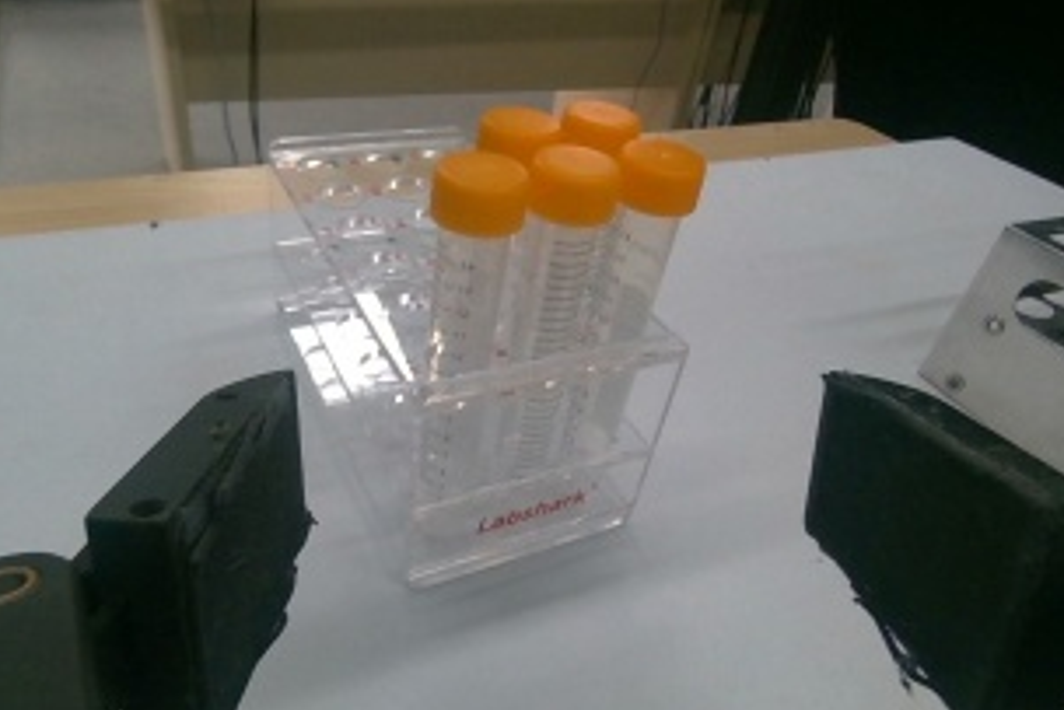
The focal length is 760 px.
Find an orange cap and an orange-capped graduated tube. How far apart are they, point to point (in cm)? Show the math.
Orange cap: pixel (477, 204), depth: about 15.5 cm
Orange-capped graduated tube: pixel (519, 127), depth: about 18.2 cm
Offset in the image plane: about 2.7 cm
Depth offset = 18.2 - 15.5 = 2.7 cm
Total distance = sqrt(offset in the image plane^2 + depth offset^2) = sqrt(2.7^2 + 2.7^2) = 3.8 cm
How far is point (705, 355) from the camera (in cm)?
32.9
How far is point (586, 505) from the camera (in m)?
0.233
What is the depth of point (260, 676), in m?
0.194
